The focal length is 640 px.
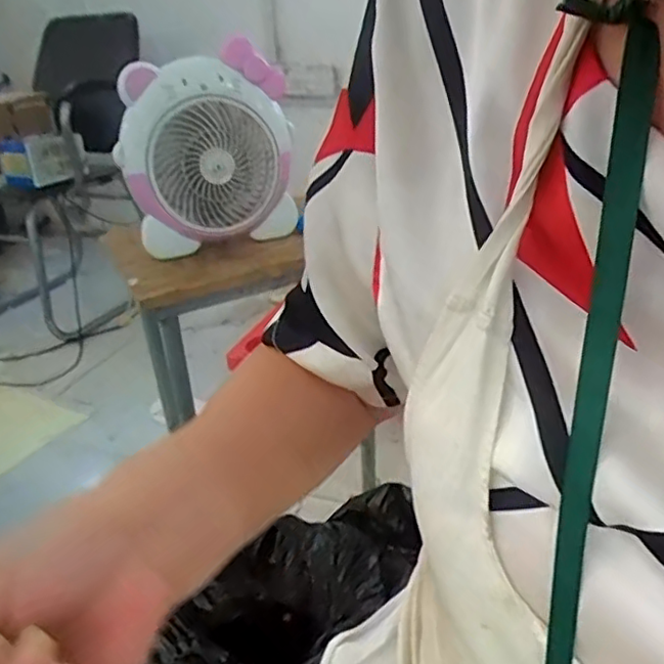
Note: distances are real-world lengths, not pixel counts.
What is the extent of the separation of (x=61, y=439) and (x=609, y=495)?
4.539 feet

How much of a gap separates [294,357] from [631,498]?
22.5cm

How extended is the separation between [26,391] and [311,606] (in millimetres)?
1140

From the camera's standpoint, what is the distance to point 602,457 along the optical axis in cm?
20.3

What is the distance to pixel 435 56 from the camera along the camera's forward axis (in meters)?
0.244

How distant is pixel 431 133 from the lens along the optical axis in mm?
248

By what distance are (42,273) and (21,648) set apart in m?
2.226

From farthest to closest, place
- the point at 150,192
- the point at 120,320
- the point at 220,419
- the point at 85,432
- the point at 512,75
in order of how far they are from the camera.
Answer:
the point at 120,320 > the point at 85,432 > the point at 150,192 > the point at 220,419 > the point at 512,75

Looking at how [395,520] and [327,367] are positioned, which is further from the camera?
[395,520]

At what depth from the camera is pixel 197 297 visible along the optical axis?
911mm

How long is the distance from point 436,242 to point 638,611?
14.6cm

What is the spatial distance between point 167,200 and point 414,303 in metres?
0.734

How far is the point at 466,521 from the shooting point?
24.6cm

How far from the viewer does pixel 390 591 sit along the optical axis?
790 mm

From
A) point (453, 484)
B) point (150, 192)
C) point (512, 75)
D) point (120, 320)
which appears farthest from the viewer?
point (120, 320)

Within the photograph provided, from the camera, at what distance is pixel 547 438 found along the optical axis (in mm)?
214

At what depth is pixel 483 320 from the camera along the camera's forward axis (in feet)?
0.726

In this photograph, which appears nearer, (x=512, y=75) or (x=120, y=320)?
(x=512, y=75)

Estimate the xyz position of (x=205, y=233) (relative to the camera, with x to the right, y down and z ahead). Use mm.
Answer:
(-192, -148, 969)

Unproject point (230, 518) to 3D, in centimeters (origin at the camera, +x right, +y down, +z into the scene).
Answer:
(-5.0, 9.1, 31.4)

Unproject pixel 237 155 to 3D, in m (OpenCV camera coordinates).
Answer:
(-0.138, -0.260, 0.941)

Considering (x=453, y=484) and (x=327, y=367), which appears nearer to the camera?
(x=453, y=484)

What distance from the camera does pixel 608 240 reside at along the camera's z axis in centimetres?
18.8
